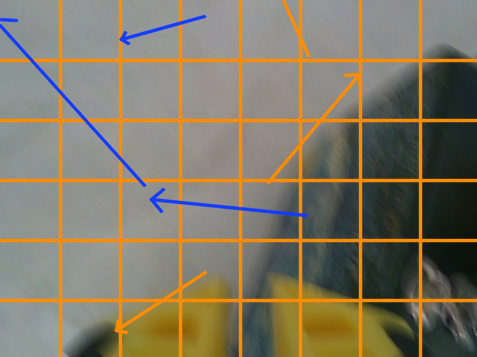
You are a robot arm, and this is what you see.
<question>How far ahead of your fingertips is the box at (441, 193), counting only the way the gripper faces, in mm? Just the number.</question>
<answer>40</answer>
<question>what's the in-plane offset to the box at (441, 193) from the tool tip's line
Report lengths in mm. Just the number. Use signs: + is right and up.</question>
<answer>[+77, +13]</answer>
